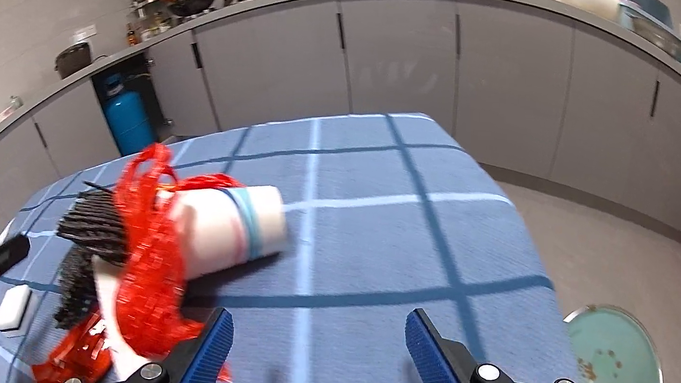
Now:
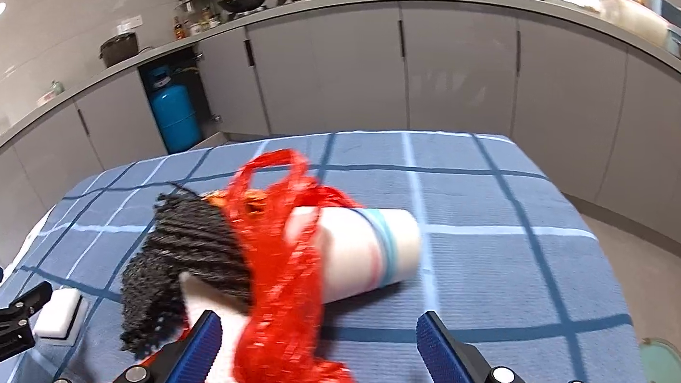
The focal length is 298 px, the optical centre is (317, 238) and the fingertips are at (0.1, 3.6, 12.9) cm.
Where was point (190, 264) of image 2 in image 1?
[87, 244]
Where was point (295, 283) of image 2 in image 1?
[152, 249]
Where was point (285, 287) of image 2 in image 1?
[144, 253]
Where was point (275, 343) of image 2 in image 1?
[136, 298]
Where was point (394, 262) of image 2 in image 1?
[257, 234]
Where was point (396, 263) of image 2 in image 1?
[259, 235]
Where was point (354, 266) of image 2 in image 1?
[219, 239]
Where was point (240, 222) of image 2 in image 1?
[123, 206]
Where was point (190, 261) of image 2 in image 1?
[87, 241]
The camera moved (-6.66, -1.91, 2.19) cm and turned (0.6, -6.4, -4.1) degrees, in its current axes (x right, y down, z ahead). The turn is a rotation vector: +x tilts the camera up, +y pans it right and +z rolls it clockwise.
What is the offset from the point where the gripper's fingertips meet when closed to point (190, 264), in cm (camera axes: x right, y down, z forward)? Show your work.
Same point in image 1: (87, 244)
Lens distortion: too large to triangulate
Depth ≈ 15.3 cm
Right of the camera ≈ -7.0 cm
Down from the camera ≈ 1.5 cm
From the fingertips = (right, down, depth) - fingertips = (-7.0, 1.5, 15.3) - (0.1, 3.6, 12.9) = (-7.1, -2.1, 2.4) cm
Between the fingers? no
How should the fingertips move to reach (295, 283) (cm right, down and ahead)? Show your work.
Same point in image 1: (152, 249)
Lens distortion: too large to triangulate
Depth ≈ 13.8 cm
Right of the camera = (x - centre x) * depth / focal length = (295 - 317) * 13.8 / 298 = -1.0 cm
Down from the camera = (y - centre y) * depth / focal length = (283 - 238) * 13.8 / 298 = 2.1 cm
From the fingertips = (right, down, depth) - fingertips = (-1.0, 2.1, 13.8) - (0.1, 3.6, 12.9) = (-1.1, -1.5, 0.9) cm
Between the fingers? maybe
